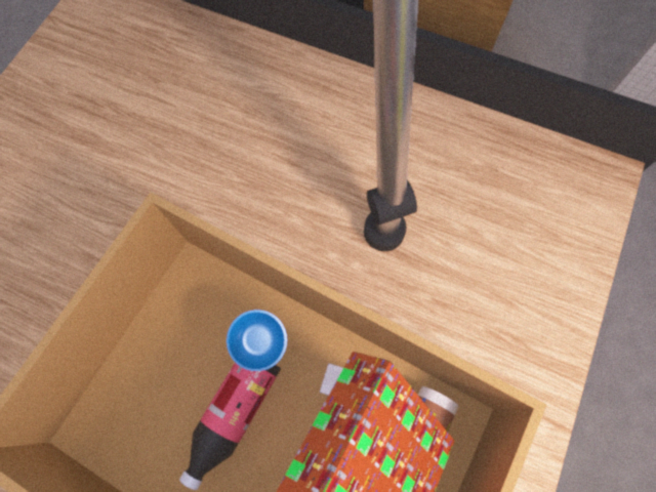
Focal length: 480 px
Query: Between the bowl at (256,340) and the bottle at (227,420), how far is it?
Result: roughly 0.118 m
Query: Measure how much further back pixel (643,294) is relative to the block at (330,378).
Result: roughly 0.792 m
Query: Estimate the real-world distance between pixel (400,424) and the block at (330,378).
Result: roughly 0.206 m
